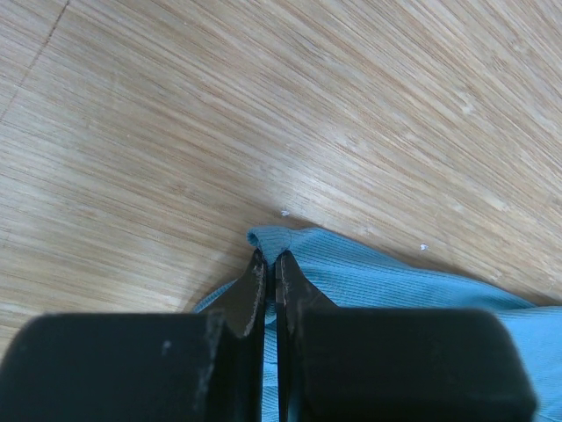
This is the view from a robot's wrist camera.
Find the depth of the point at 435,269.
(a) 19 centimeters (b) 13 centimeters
a
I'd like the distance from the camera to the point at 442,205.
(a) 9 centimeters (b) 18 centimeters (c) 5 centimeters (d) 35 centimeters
b
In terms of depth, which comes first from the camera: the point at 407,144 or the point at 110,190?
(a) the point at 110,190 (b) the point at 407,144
a
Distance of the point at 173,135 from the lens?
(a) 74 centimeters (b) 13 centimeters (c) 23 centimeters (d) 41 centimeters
b
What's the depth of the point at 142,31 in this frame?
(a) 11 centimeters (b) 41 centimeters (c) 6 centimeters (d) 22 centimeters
a
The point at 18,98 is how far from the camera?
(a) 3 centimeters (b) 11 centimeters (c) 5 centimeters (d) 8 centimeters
b
